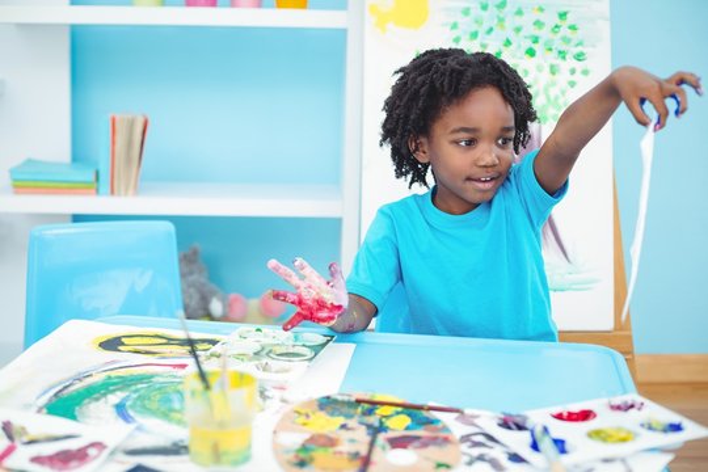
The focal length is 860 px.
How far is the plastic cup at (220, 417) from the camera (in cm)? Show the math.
Edge pixels: (220, 369), (220, 466)
Actual size across the view ≈ 8.6 cm
Apparent size = 466 - 369 = 97 px
Distance = focal length * actual size / apparent size = 860 * 8.6 / 97 = 76.2 cm
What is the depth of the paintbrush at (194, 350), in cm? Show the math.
Edge pixels: (179, 311), (208, 390)
Actual size across the view ≈ 7.6 cm
Apparent size = sqrt((208 - 179)^2 + (390 - 311)^2) = 84 px
Distance = focal length * actual size / apparent size = 860 * 7.6 / 84 = 77.8 cm
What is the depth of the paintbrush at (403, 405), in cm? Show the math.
Edge pixels: (354, 400), (464, 411)
Actual size across the view ≈ 11.6 cm
Apparent size = sqrt((464 - 354)^2 + (411 - 400)^2) = 111 px
Distance = focal length * actual size / apparent size = 860 * 11.6 / 111 = 89.9 cm
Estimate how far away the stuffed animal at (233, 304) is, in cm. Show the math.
Edge pixels: (178, 254), (277, 320)
Actual size across the view ≈ 34.7 cm
Apparent size = sqrt((277 - 178)^2 + (320 - 254)^2) = 119 px
Distance = focal length * actual size / apparent size = 860 * 34.7 / 119 = 250.8 cm
